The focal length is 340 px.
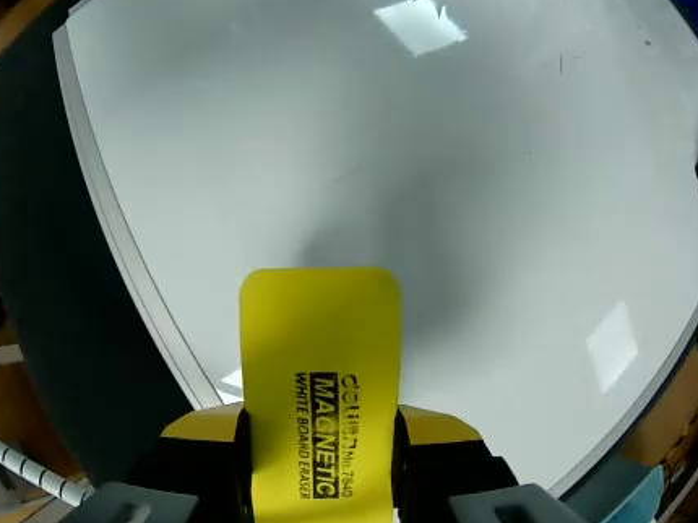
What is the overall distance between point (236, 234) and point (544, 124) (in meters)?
0.213

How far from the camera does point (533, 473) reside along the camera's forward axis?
0.575 ft

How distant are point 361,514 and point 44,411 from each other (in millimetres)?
237

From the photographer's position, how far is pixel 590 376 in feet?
0.600

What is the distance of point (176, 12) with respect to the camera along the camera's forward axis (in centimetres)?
18.6

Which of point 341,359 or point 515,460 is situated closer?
point 341,359

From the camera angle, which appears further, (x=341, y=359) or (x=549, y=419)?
(x=549, y=419)

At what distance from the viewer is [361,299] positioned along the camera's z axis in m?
0.095

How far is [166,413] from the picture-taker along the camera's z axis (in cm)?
16.4

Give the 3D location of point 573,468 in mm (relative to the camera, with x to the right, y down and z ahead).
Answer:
(170, 151, 178)

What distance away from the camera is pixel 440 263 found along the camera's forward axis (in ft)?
0.592

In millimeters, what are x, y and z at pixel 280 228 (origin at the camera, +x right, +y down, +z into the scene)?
(-36, -18, 177)

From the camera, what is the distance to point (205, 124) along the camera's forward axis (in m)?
0.179

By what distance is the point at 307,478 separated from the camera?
0.085 m

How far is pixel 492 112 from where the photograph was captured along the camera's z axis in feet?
0.629

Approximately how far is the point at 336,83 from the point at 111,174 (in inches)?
6.00

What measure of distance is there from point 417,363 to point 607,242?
0.531 feet

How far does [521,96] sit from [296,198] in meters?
0.170

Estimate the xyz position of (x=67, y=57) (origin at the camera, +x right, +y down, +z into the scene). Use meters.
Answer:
(-0.236, -0.177, 0.177)

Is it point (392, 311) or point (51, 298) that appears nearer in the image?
point (392, 311)

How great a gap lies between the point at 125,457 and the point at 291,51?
284mm
